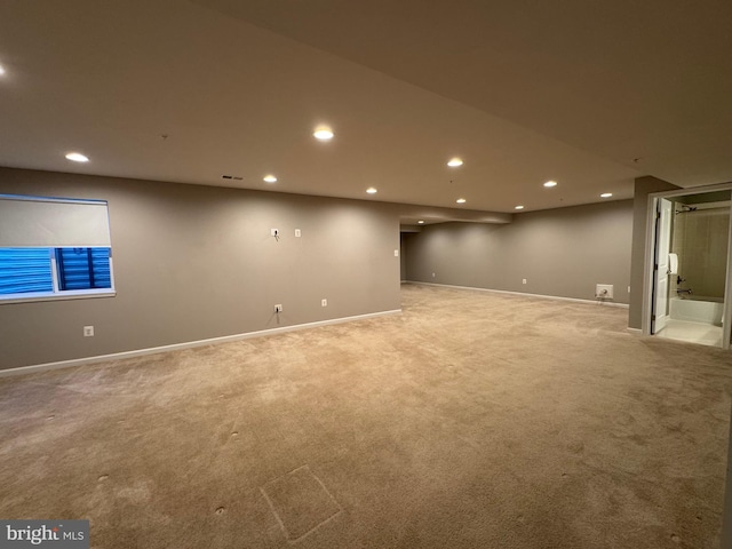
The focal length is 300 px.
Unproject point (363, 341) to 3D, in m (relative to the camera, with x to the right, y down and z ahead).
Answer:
(-0.04, 0.98, 4.34)

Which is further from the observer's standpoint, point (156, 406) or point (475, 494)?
point (156, 406)

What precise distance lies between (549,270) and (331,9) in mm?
8112

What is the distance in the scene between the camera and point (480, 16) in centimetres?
104

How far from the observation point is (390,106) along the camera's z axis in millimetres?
1992

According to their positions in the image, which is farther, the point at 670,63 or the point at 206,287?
the point at 206,287

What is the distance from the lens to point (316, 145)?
2719mm

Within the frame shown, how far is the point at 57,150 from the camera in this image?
2.71 m

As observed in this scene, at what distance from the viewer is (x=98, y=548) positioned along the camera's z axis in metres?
1.34

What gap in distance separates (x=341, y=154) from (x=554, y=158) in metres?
2.31

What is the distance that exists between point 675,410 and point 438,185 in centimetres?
358

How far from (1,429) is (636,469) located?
4456mm

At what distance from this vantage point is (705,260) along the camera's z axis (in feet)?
18.8

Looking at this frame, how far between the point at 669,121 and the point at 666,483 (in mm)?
2198

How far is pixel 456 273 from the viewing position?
956cm

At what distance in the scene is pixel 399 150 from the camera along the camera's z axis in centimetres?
288

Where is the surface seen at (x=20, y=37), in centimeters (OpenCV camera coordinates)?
(-151, -104, 129)

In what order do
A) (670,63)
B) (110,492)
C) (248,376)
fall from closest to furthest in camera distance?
1. (670,63)
2. (110,492)
3. (248,376)

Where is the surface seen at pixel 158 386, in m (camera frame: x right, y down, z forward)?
(-2.11, 1.13, 3.00)

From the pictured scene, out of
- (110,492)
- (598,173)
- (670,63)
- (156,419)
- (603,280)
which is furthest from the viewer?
(603,280)

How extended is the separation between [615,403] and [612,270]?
17.2 feet

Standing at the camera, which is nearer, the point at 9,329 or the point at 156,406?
the point at 156,406

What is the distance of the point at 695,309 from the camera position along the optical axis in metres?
5.29
